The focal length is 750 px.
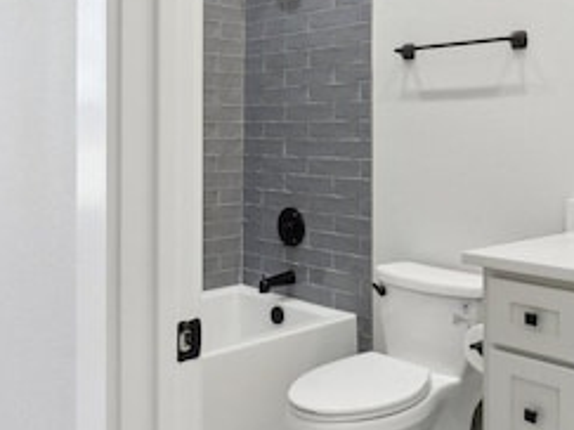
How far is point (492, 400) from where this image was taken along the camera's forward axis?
187 centimetres

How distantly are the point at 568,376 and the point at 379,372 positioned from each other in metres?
0.73

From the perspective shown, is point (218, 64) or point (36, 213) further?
point (218, 64)

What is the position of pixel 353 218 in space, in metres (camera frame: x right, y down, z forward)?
(0.25, 0.00, 2.86)

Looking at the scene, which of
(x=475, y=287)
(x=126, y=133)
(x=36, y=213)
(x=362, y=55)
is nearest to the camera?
(x=126, y=133)

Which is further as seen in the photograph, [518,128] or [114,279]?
[518,128]

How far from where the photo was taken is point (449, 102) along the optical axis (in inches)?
97.5

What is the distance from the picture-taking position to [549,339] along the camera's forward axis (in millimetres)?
1726

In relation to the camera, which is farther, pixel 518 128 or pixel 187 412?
pixel 518 128

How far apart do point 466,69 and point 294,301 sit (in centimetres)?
120

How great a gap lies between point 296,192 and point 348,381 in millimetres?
1008

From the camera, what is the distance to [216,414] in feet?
8.25

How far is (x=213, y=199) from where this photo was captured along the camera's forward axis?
3.26 meters

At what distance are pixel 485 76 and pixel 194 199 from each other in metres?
1.62

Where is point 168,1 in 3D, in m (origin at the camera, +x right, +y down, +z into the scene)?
(-0.15, -0.28, 0.94)

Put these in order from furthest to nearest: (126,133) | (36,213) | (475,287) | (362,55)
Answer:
(362,55)
(475,287)
(36,213)
(126,133)

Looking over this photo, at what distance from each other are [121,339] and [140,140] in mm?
249

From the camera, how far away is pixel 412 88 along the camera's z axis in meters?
2.59

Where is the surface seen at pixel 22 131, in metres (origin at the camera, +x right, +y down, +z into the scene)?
(-0.42, -0.14, 1.19)

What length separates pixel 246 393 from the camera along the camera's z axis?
103 inches

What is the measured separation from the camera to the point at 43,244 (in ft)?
3.74

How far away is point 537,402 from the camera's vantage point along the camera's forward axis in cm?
177

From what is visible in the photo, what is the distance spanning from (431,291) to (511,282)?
1.89 feet
